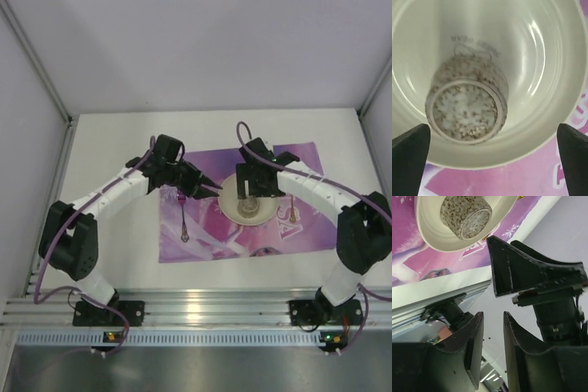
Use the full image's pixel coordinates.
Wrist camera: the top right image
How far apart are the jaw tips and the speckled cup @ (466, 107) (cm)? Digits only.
4.5

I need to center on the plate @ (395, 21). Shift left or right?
left

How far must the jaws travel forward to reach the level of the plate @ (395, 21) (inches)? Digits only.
3.6

